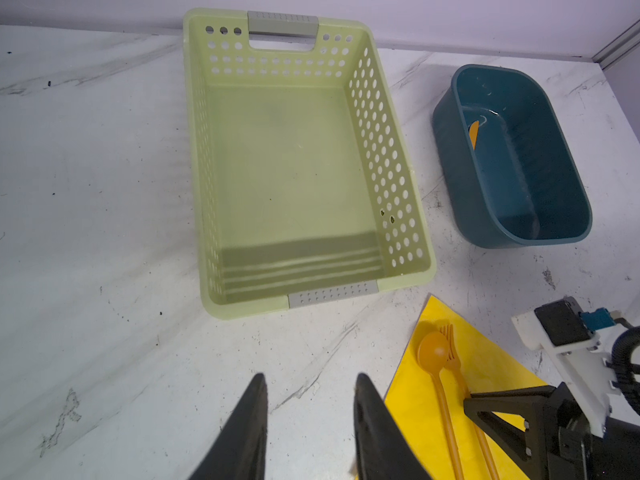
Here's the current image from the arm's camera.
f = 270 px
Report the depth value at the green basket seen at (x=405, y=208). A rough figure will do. Its depth is about 0.29 m.
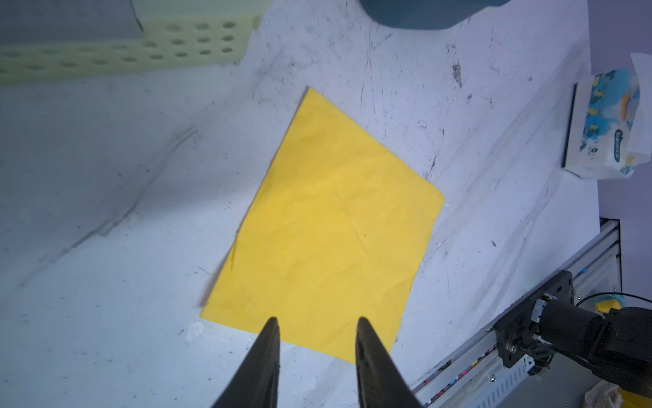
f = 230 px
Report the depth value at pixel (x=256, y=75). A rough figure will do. Its depth is about 0.19 m.
